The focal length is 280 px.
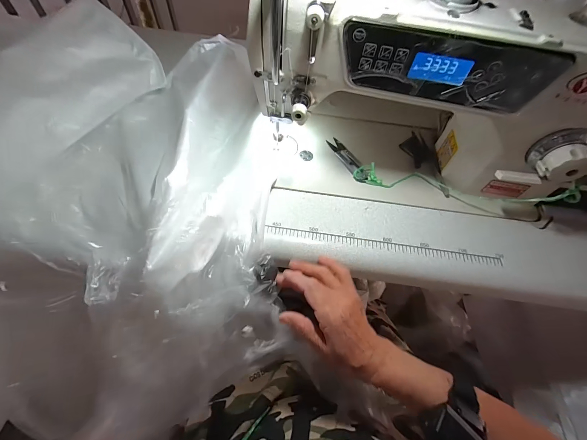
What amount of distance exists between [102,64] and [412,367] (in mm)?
568

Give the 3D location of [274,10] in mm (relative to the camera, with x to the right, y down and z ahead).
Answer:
(-16, -181, 242)

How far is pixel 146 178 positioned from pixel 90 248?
0.338ft

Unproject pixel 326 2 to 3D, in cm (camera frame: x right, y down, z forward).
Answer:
(3.0, -19.6, 25.2)

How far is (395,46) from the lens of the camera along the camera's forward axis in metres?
0.268

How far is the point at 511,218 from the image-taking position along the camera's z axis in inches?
15.49

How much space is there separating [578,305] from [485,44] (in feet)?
1.230

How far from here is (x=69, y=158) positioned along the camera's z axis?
362 millimetres

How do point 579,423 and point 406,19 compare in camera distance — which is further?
point 579,423

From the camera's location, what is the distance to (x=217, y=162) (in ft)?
1.216

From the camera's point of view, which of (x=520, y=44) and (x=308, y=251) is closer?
(x=520, y=44)

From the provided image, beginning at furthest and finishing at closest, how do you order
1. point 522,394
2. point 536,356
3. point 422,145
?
point 536,356 → point 522,394 → point 422,145

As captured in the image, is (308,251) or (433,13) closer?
(433,13)

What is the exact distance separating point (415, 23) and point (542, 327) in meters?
0.669

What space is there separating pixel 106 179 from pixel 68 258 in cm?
11.8

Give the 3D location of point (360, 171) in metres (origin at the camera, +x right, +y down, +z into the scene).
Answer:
(0.101, -0.073, 0.423)

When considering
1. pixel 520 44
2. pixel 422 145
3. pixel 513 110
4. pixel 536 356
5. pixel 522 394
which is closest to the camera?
pixel 520 44

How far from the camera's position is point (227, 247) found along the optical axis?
36.2 centimetres

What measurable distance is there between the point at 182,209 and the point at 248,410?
0.946ft

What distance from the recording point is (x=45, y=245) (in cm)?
31.2

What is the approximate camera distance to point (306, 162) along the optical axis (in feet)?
1.438

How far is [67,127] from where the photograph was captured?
0.358 metres

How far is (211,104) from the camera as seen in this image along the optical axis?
0.403m
